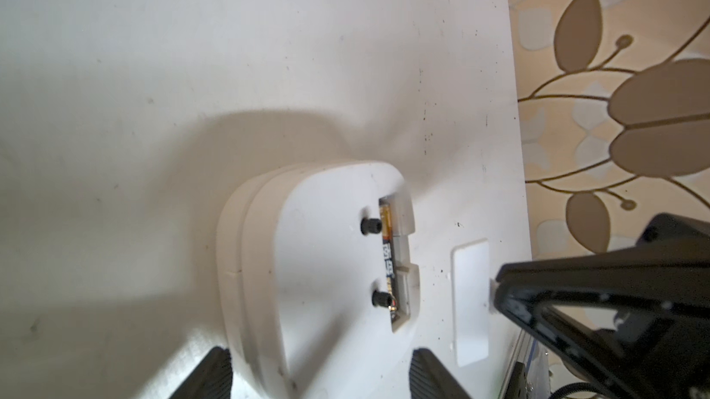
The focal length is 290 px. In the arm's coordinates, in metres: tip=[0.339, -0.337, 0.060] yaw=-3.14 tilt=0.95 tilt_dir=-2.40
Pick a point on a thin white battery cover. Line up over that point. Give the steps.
Thin white battery cover: pixel (469, 300)
Spot straight below the gripper: (307, 355)
Error right in the picture ~ 0.252 m
Error up in the picture ~ -0.025 m (as if seen from straight overhead; perspective puts the point's pixel above the landing spot)
Picture right, in the arm's axes = (cos(yaw), sin(yaw)) = (cos(-3.14), sin(-3.14)) = (-1.000, -0.002)
Picture up, in the arm's axes = (-sin(yaw), cos(yaw)) = (0.002, -1.000)
Move = error right * picture right + error up * picture up = 0.252 * (-1.000, -0.002) + (-0.025) * (0.002, -1.000) = (-0.252, 0.024) m
Target = tip + move = (0.339, -0.337) + (-0.252, 0.024) = (0.087, -0.313) m
Length of the move = sqrt((-0.252)**2 + 0.024**2) = 0.253 m
Lined up before the move (within 0.02 m)? 0.253 >= 0.02, so no
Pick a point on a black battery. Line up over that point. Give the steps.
Black battery: pixel (389, 255)
Spot straight below the gripper: (307, 355)
Error right in the picture ~ 0.057 m
Error up in the picture ~ 0.029 m
Picture right, in the arm's axes = (cos(yaw), sin(yaw)) = (cos(-3.14), sin(-3.14)) = (-1.000, -0.002)
Picture up, in the arm's axes = (-sin(yaw), cos(yaw)) = (0.002, -1.000)
Move = error right * picture right + error up * picture up = 0.057 * (-1.000, -0.002) + 0.029 * (0.002, -1.000) = (-0.057, -0.029) m
Target = tip + move = (0.339, -0.337) + (-0.057, -0.029) = (0.282, -0.366) m
Length of the move = sqrt((-0.057)**2 + (-0.029)**2) = 0.064 m
Lined up before the move (within 0.02 m)? 0.064 >= 0.02, so no
